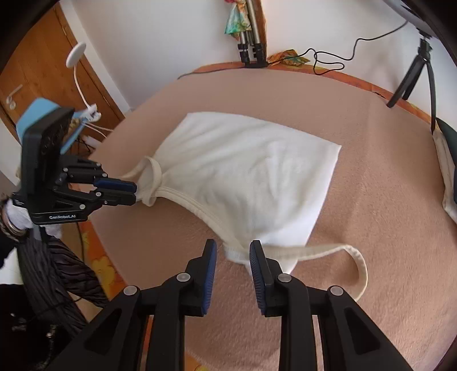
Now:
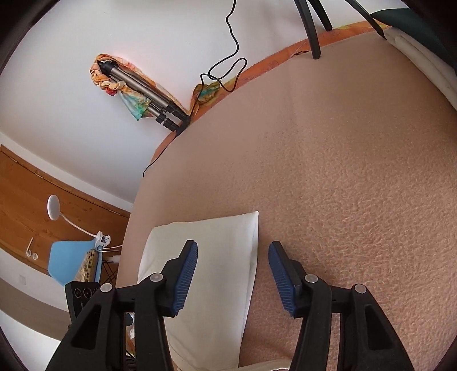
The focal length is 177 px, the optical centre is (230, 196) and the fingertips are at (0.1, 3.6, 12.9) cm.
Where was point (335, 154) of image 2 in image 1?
[383, 153]
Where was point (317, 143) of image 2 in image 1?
[376, 143]
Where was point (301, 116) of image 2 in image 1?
[371, 125]
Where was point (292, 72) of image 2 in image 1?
[372, 100]
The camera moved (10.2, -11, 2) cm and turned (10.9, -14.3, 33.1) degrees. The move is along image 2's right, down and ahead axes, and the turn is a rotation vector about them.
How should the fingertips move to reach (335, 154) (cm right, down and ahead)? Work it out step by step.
Match in image 1: (383, 153)
Lens distortion: too large to triangulate
Depth ≈ 11.0 cm
Right of the camera ≈ 7.6 cm
Down from the camera ≈ -3.1 cm
From the fingertips = (right, down, depth) - fingertips = (7.6, -3.1, 11.0) - (0.1, 3.6, 12.9) = (7.5, -6.7, -1.9) cm
Between the fingers? no
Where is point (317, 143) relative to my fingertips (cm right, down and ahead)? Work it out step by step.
Match in image 1: (376, 143)
Lens distortion: too large to triangulate
Depth ≈ 12.4 cm
Right of the camera ≈ 6.9 cm
Down from the camera ≈ -4.2 cm
From the fingertips = (right, down, depth) - fingertips = (6.9, -4.2, 12.4) - (0.1, 3.6, 12.9) = (6.8, -7.8, -0.5) cm
Between the fingers? no
